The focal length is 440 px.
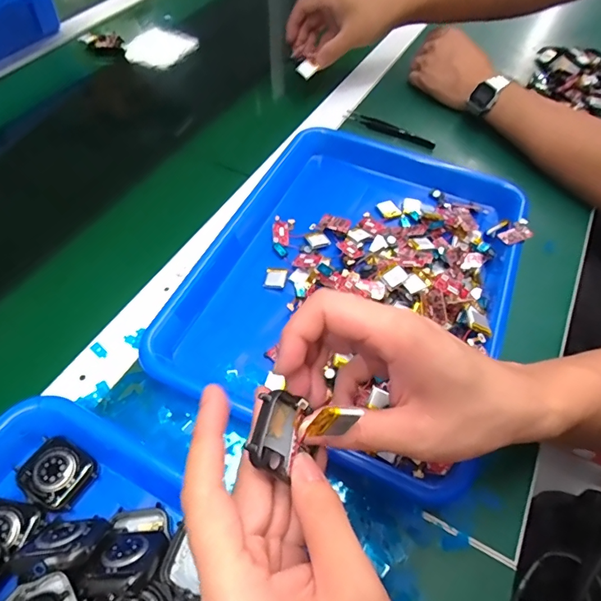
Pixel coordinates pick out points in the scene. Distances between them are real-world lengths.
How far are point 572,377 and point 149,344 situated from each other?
27.8 centimetres

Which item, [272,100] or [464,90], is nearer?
[464,90]

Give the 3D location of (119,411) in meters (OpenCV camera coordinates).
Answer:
(-0.132, 0.082, 0.322)

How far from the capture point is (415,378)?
21.2 centimetres

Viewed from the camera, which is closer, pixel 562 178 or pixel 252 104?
pixel 562 178

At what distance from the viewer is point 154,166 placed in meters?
1.248

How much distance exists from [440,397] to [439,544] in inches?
5.32

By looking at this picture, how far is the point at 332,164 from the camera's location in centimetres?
49.3

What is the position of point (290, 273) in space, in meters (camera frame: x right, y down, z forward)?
(-0.009, -0.024, 0.395)

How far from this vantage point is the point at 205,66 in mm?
1241

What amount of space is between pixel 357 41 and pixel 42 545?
58.9 cm

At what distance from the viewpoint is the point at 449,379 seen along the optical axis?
20.8 cm

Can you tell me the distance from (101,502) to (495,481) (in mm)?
260

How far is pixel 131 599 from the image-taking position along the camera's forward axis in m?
0.223

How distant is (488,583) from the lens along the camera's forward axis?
0.272 meters

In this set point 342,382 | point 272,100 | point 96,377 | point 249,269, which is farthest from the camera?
point 272,100

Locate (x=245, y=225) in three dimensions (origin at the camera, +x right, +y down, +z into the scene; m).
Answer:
(-0.051, -0.069, 0.407)

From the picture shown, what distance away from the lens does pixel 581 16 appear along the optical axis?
597 mm

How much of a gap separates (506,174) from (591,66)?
26.1cm

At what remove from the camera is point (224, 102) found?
131.5cm

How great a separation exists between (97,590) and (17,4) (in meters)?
0.699

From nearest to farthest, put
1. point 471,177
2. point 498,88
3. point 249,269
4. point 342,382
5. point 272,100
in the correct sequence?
point 342,382
point 249,269
point 471,177
point 498,88
point 272,100

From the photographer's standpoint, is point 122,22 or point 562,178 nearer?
point 562,178
